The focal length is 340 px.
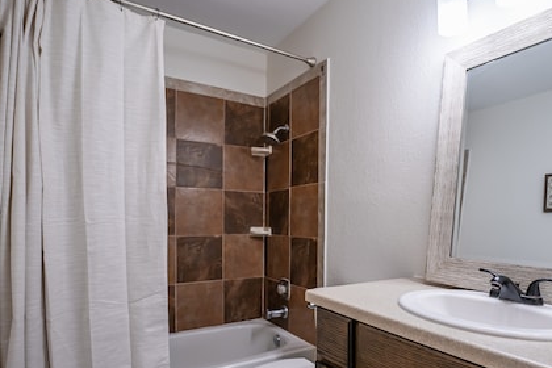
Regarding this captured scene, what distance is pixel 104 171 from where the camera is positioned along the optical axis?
1633 millimetres

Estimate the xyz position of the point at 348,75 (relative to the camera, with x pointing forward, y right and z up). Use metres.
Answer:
(1.84, 0.41, 0.57)

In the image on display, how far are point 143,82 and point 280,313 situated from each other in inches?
62.6

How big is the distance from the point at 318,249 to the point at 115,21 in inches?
59.5

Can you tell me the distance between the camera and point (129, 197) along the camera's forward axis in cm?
171

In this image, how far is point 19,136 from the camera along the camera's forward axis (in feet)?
4.85

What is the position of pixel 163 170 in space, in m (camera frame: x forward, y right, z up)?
(1.76, -0.54, 0.05)

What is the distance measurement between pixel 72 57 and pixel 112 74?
153 millimetres

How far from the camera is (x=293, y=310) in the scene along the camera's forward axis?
215cm

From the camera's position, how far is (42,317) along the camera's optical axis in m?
1.46

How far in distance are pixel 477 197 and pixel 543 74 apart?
16.9 inches

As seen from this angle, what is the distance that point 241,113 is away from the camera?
2646mm

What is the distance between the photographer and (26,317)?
1.42 meters

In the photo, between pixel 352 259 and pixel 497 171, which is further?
pixel 352 259

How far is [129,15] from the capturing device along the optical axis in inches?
72.3

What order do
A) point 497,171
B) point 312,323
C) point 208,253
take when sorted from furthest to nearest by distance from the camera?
point 208,253
point 312,323
point 497,171

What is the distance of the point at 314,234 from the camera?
1.99 metres

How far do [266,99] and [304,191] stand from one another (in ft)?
3.15

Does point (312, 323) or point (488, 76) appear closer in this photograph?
point (488, 76)

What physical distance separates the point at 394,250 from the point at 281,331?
116cm

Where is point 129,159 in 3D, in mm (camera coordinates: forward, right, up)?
(1731, -684, 102)

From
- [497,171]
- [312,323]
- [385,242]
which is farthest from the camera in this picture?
[312,323]

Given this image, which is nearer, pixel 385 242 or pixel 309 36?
pixel 385 242
